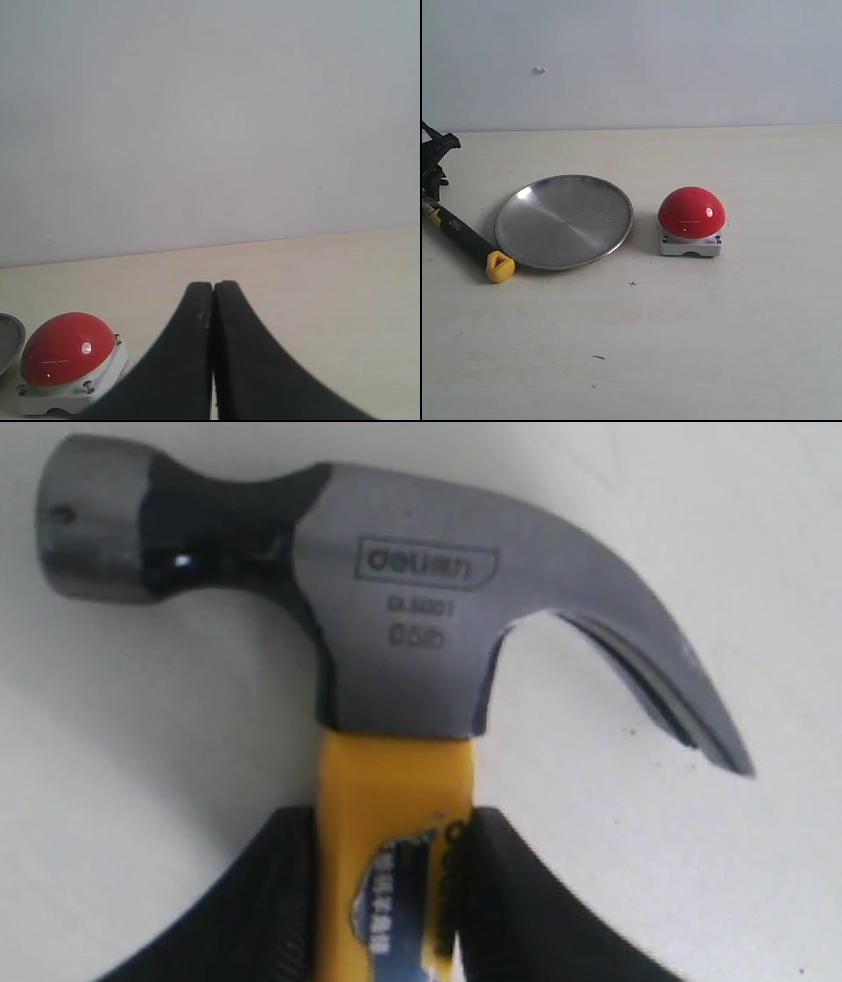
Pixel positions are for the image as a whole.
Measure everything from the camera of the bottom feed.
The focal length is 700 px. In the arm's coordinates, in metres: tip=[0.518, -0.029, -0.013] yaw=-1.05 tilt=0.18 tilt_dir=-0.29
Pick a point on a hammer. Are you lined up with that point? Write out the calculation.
Hammer: pixel (401, 590)
Where the gripper would land: (393, 857)
Error right in the image: about 0.000 m
Error up in the image: about 0.048 m
Image right, in the arm's axes = (cos(yaw), sin(yaw)) = (cos(-1.05), sin(-1.05)) = (0.498, -0.867)
Image up, in the arm's axes = (-sin(yaw), cos(yaw)) = (0.867, 0.498)
Move = error right * image right + error up * image up = 0.000 * (0.498, -0.867) + 0.048 * (0.867, 0.498) = (0.042, 0.024) m
Target = tip + move = (0.518, -0.029) + (0.042, 0.024) = (0.560, -0.005) m
Distance to move = sqrt(0.042^2 + 0.024^2) = 0.048 m
Lined up (within 0.02 m)? 0.048 >= 0.02, so no
